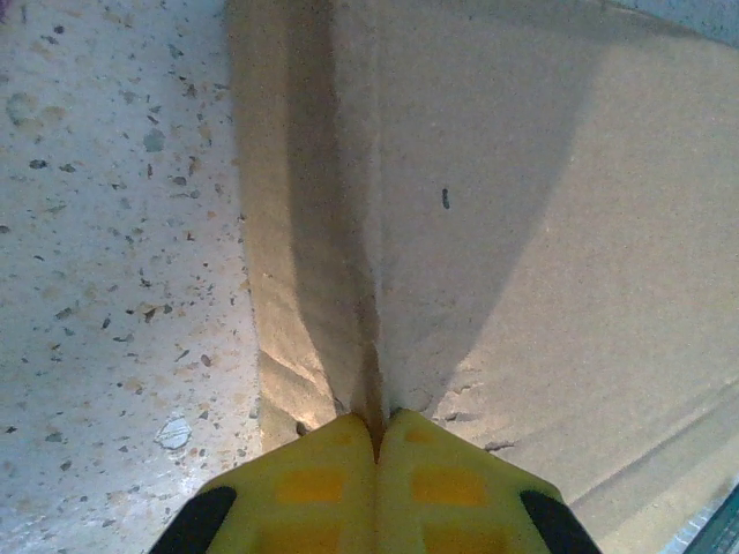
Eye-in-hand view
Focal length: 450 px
How much distance separates the camera from the point at (57, 450)?
Answer:
9.8 centimetres
How much distance separates the camera from the point at (118, 29)?
Answer:
9.2 centimetres
How much distance separates the camera from the point at (159, 426)?
Answer:
11.1 centimetres
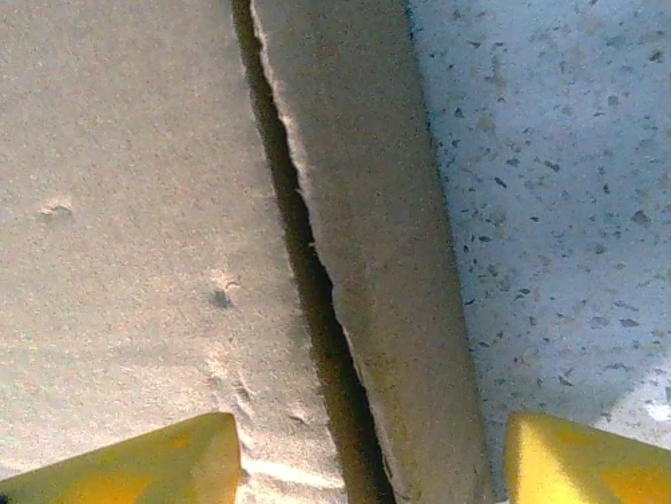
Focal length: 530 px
How much distance separates the camera from the point at (199, 417)?
Answer:
8.9 centimetres
How much distance separates the camera from the point at (497, 245)?
Answer:
12.5 centimetres
How much distance separates the camera from the point at (592, 344)?
Answer:
12.1 centimetres
